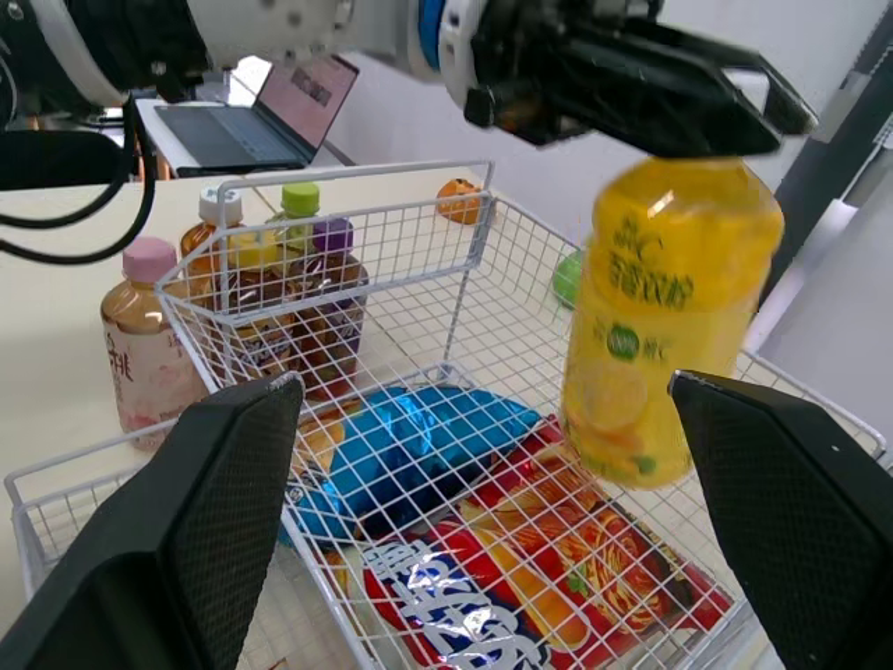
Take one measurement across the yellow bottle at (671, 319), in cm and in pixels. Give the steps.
True span ~ 6.2 cm
Edges: (580, 286), (740, 344)
Span in the image = sqrt((740 - 580)**2 + (344 - 286)**2) = 170 px
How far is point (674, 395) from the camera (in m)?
0.10
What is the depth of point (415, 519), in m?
0.32
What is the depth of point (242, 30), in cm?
21.5
